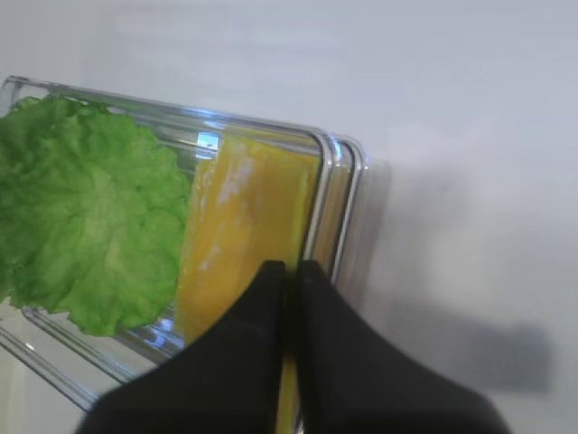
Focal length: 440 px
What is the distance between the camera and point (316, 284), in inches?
It's roughly 4.0 in from the lens.
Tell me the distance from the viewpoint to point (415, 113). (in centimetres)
Roughly 18.8 cm.
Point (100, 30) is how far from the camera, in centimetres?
That's 30.0 cm.
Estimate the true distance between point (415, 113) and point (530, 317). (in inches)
Close to 3.6 in.
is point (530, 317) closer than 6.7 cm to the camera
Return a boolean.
False
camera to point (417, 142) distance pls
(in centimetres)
Looks like 18.7 cm.
